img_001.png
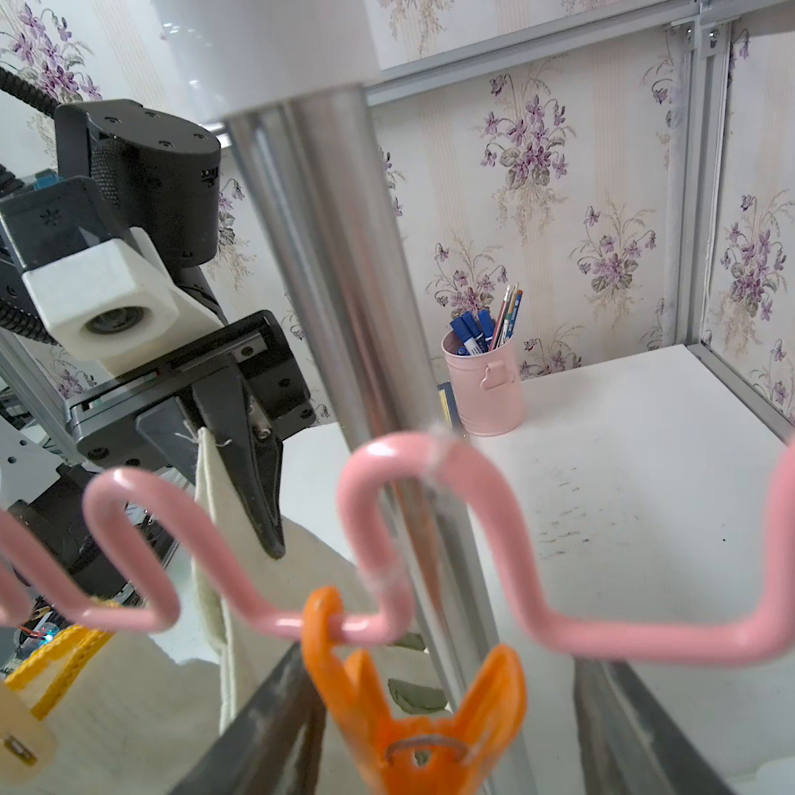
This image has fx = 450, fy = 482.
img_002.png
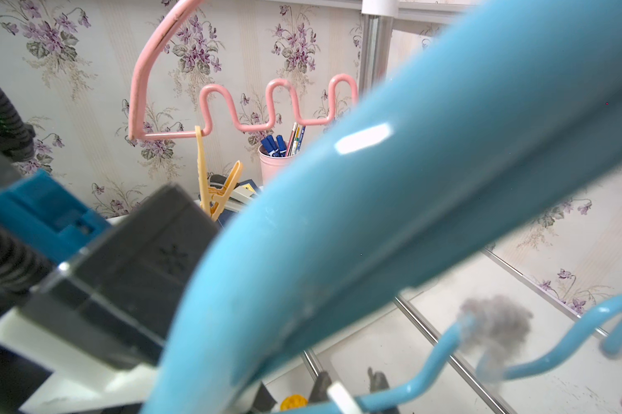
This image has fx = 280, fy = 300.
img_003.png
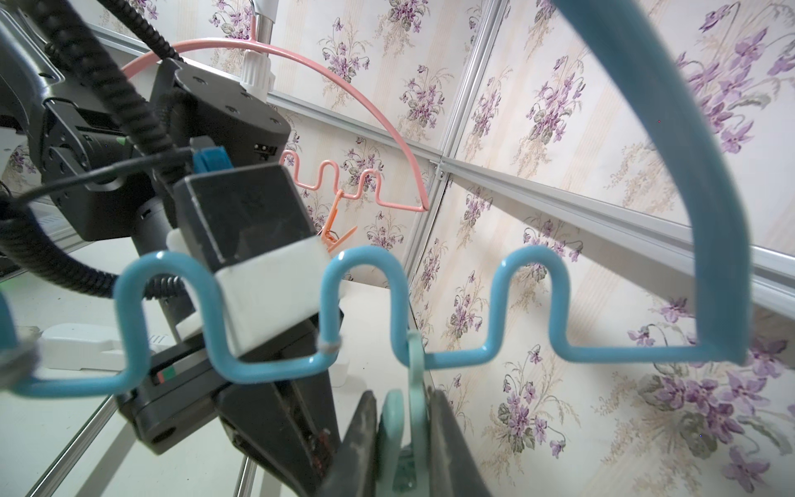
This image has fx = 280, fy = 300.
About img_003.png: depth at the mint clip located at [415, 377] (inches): 3.1
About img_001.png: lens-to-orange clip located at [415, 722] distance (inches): 3.5
